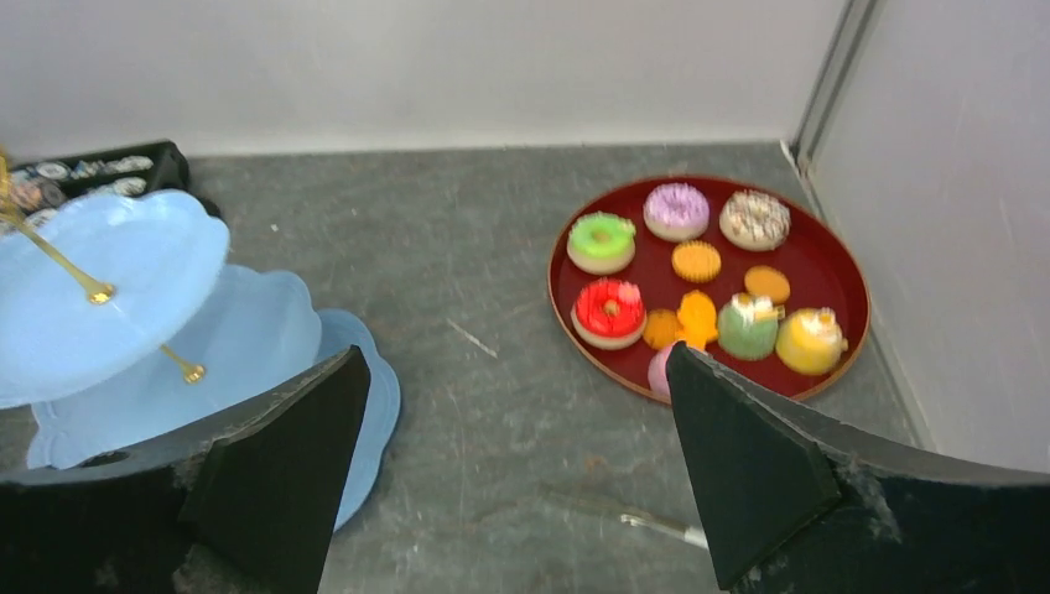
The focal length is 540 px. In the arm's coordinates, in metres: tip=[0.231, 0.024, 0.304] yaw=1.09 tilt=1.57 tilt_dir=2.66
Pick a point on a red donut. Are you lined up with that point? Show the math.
Red donut: pixel (611, 308)
Where the gripper would land if it went straight down: (555, 587)
Gap right in the image ~ 0.062 m
Gap up in the image ~ 0.230 m
Image right, in the arm's axes = (cos(yaw), sin(yaw)) = (cos(1.09), sin(1.09)) = (0.462, 0.887)
Image up, in the arm's axes = (-sin(yaw), cos(yaw)) = (-0.887, 0.462)
Move = gap right * image right + gap up * image up = 0.062 * (0.462, 0.887) + 0.230 * (-0.887, 0.462) = (-0.175, 0.161) m
Goal = tip + move = (0.231, 0.024) + (-0.175, 0.161) = (0.056, 0.185) m
Length of the move = sqrt((-0.175)**2 + 0.161**2) = 0.238 m
Lined up (within 0.02 m)? 0.238 >= 0.02, so no
